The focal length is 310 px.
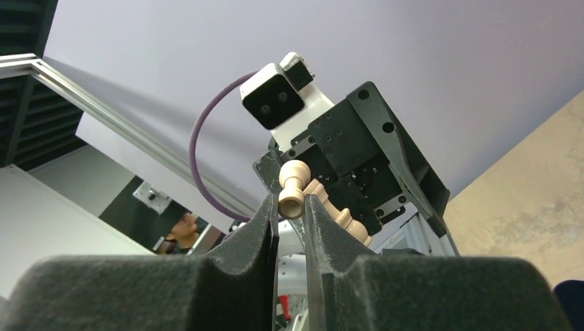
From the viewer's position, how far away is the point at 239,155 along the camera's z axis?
0.735 metres

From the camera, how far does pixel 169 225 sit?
1.124 metres

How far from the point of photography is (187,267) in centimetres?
3.3

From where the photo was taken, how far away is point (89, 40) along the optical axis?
2.227 ft

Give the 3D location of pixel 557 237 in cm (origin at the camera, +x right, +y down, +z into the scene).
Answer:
(35.9, 9.7, 41.0)

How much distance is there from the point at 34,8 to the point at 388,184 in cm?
316.1

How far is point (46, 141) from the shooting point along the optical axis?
3241 millimetres

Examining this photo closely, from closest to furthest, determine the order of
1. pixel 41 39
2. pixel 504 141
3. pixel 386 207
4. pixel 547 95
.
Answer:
pixel 386 207 → pixel 547 95 → pixel 504 141 → pixel 41 39

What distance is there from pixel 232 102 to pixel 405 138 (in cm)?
51.5

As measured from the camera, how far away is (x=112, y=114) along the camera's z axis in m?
0.737

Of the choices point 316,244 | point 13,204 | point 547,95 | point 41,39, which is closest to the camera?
point 316,244

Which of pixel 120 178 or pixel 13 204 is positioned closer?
pixel 13 204

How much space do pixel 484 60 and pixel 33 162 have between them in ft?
13.390

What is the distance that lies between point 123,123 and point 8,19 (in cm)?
243.4

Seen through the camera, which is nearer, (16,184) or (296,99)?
(296,99)

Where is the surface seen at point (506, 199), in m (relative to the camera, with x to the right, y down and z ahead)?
(0.369, 0.059, 0.525)

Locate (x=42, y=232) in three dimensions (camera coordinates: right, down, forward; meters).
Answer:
(-2.337, 0.632, 2.907)

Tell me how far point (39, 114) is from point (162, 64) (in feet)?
10.196

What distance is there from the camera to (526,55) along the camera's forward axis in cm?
54.1

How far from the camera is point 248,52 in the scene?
2.058 feet

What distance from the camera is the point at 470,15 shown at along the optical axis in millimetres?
534

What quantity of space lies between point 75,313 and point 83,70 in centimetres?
85.6

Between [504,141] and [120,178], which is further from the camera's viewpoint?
[120,178]
